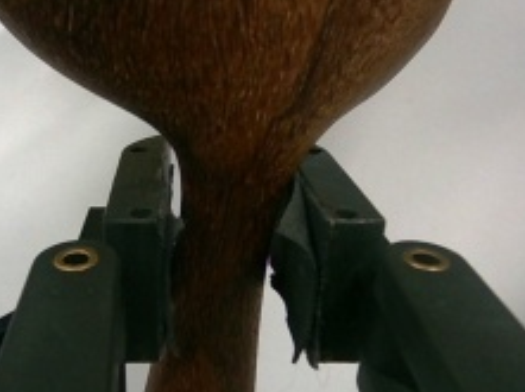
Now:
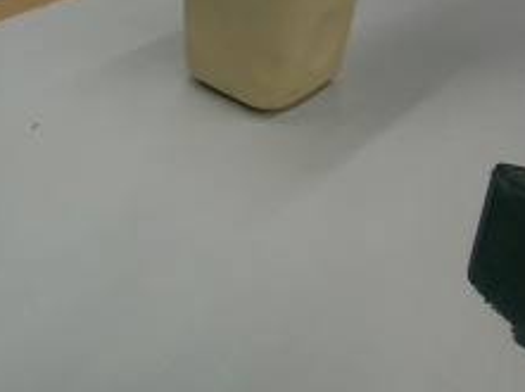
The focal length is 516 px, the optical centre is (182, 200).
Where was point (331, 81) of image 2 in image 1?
hidden
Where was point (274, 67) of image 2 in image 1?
hidden
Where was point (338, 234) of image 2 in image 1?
hidden
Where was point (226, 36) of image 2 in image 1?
out of view
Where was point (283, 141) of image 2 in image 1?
hidden
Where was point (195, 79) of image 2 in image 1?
hidden
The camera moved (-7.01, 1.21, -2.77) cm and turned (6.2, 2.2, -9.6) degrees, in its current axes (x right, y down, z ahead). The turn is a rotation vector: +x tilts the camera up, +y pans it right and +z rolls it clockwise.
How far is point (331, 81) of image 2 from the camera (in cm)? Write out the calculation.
In image 1: hidden, so can't triangulate
Depth ~ 33.7 cm
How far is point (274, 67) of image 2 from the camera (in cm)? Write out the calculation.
In image 1: hidden, so can't triangulate
Depth ~ 28.3 cm
